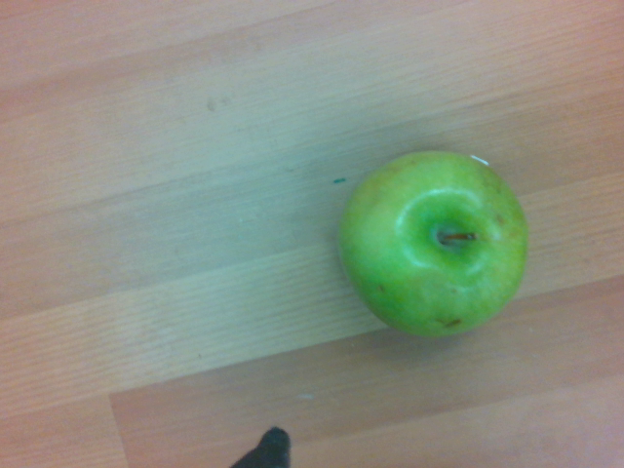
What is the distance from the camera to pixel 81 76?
0.864 ft

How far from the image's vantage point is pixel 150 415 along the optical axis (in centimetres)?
26.7

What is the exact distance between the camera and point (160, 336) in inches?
10.49

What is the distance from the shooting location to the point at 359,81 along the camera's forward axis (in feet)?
0.857

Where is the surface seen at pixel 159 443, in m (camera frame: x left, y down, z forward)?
(0.069, 0.096, 0.268)

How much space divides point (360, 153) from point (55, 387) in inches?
6.78

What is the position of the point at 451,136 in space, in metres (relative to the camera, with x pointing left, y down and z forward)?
(-0.061, -0.041, 0.261)

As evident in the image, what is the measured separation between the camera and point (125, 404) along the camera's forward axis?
267mm

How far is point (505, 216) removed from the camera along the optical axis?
21.1cm

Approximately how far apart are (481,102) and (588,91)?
0.153 ft

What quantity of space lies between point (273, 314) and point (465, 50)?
0.144 metres

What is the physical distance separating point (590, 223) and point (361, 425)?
135mm

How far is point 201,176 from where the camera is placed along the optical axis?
0.866 ft

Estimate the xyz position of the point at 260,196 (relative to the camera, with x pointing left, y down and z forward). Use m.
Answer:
(0.023, -0.014, 0.263)

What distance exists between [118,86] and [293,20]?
8.3cm

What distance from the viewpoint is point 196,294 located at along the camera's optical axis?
26.6 centimetres

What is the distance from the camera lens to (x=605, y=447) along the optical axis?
26.4 centimetres

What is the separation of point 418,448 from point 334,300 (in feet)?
0.247
